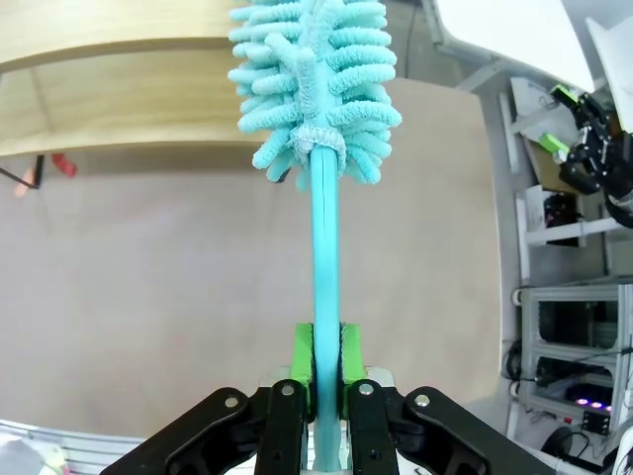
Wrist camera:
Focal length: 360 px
When you look at this photo, can you tell me which of the two, the point at (x=530, y=191) or the point at (x=598, y=180), is positioned farther away from the camera that took it?
A) the point at (x=598, y=180)
B) the point at (x=530, y=191)
B
When you look at this photo, can you tell me which of the two, the point at (x=568, y=217) or the point at (x=314, y=139), is positioned farther away from the camera that took it?
A) the point at (x=314, y=139)
B) the point at (x=568, y=217)
B
When you look at this photo, can you tell me which of the two, the point at (x=312, y=81) or the point at (x=483, y=406), is positioned farther away from the camera that took it?
A) the point at (x=483, y=406)
B) the point at (x=312, y=81)
A
So how far away from us is the point at (x=440, y=251) in this picture?
A) 59.8 centimeters
B) 27.9 centimeters
A
